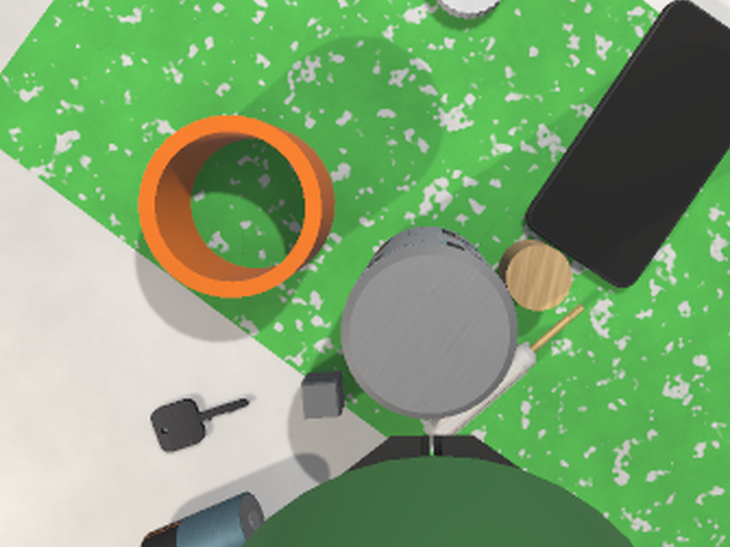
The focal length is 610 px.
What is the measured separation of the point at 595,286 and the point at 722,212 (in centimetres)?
8.6

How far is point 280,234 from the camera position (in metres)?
0.363

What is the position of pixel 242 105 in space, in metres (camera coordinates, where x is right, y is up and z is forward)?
(-0.070, 0.098, 0.354)

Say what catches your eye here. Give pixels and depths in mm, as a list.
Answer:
- phone (652,142): 327 mm
- can (428,325): 251 mm
- cube (323,395): 354 mm
- cylinder (534,275): 321 mm
- key (186,421): 382 mm
- screwdriver (519,369): 347 mm

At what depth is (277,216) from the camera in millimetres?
362

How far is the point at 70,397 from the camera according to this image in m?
0.390

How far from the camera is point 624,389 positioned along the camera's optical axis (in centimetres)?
35.8

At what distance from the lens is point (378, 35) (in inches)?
13.41

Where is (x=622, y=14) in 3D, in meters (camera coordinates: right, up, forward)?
(0.147, 0.149, 0.325)

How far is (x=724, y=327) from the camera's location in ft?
1.138

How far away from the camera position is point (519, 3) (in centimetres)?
33.0

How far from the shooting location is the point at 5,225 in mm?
378
